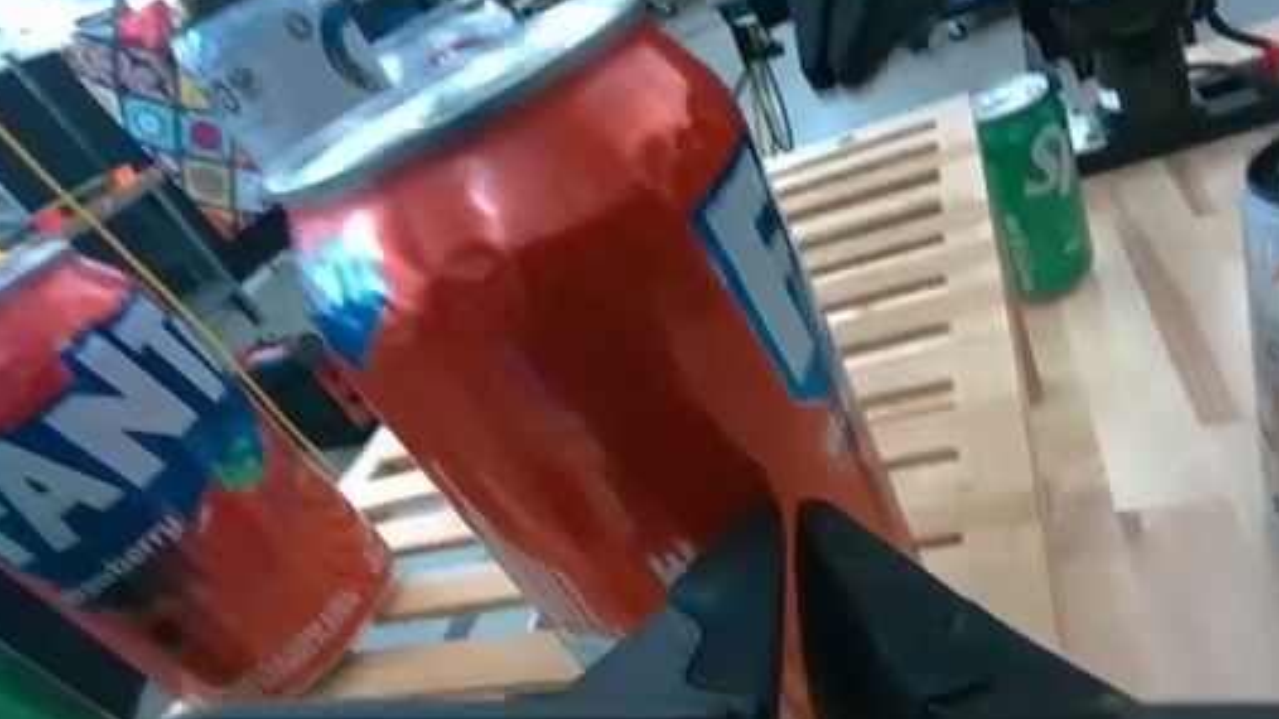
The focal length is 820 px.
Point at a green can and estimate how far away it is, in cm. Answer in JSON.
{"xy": [1027, 157], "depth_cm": 45.1}
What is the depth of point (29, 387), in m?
0.167
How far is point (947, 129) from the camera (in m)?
0.346
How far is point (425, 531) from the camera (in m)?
0.264
